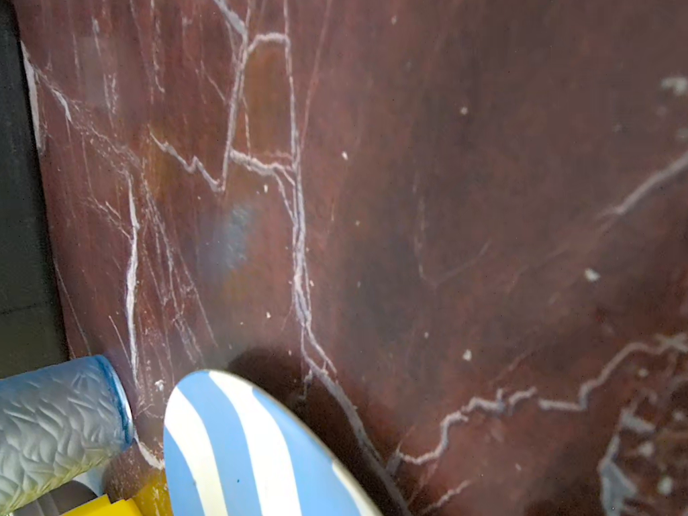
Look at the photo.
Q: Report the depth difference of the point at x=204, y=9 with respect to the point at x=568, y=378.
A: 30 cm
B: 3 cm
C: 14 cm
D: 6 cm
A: D
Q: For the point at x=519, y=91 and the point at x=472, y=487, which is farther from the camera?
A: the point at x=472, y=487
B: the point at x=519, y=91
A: A
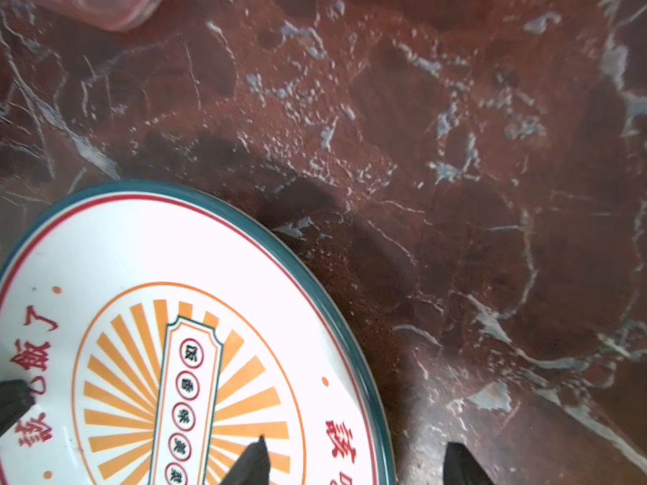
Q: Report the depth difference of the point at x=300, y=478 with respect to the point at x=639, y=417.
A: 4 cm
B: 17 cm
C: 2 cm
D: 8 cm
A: A
